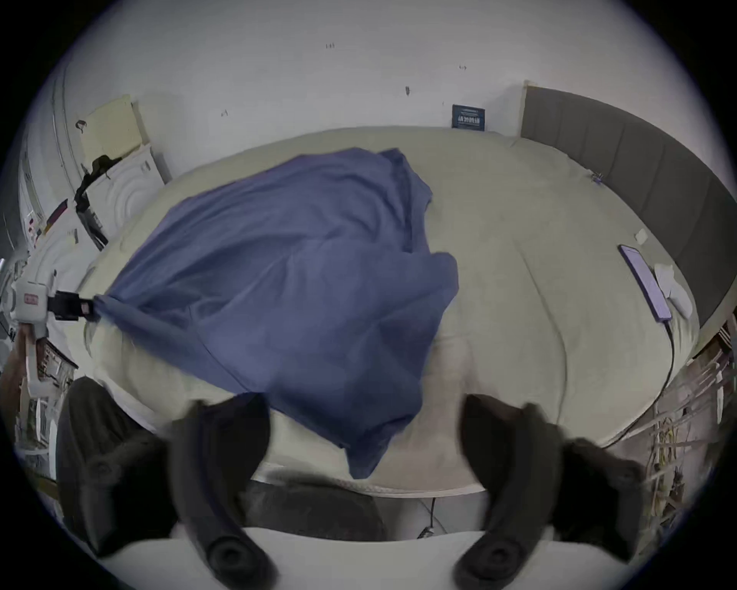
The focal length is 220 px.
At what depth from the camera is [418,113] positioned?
81.1 centimetres

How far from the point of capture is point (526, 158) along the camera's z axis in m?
0.425

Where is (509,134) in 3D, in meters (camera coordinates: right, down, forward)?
(0.760, -0.869, 0.802)

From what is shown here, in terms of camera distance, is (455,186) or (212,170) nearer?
(455,186)

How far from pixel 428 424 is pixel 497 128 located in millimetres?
1338

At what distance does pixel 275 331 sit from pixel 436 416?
0.164 metres

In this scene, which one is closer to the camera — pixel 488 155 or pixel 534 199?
pixel 534 199

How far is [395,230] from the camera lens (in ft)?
0.772

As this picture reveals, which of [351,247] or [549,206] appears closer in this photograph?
[351,247]

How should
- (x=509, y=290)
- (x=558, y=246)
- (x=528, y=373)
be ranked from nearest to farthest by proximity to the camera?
(x=528, y=373) → (x=509, y=290) → (x=558, y=246)

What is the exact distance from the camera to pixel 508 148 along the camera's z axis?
485mm

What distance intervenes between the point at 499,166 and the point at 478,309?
0.408m

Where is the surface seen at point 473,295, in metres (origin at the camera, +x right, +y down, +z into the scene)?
(0.093, 0.000, 0.180)

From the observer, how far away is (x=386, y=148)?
0.469 metres

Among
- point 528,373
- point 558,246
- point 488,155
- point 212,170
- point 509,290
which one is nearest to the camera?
point 528,373

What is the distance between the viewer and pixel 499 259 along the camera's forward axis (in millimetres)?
203

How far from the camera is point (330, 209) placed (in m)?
0.266

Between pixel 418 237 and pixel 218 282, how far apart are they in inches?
10.26

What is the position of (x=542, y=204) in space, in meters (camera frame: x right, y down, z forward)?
(0.292, -0.152, 0.270)

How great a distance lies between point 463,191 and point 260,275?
0.314m

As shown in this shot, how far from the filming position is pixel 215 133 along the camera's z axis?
2.724 feet

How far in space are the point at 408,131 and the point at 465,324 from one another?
82.8 centimetres

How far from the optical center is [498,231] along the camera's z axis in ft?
0.763
